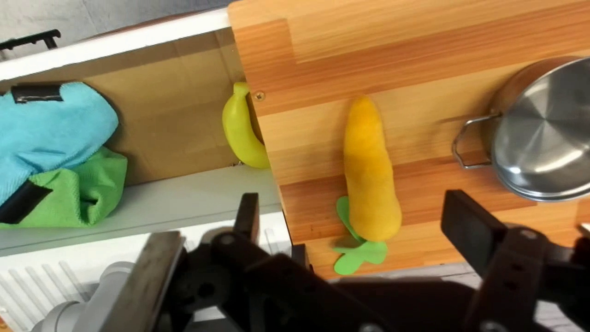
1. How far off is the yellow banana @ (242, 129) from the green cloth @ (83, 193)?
15.3cm
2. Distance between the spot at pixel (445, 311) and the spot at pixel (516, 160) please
18.2cm
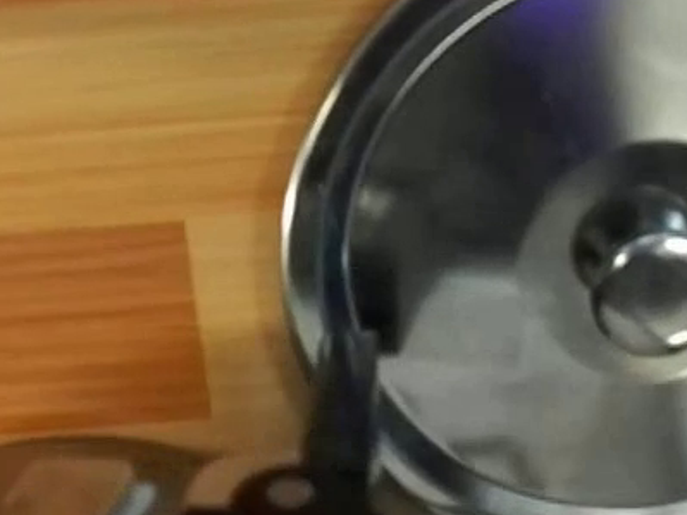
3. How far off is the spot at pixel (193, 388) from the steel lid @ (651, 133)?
7.2cm
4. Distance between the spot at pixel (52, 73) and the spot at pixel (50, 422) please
5.1cm
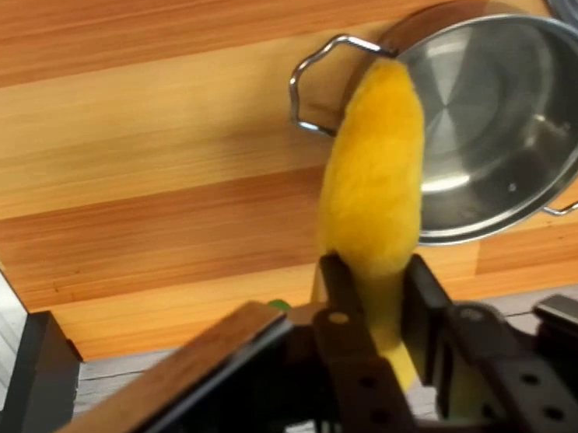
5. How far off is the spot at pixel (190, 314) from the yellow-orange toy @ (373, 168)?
17.7cm
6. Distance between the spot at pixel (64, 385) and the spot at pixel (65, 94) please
16.3cm
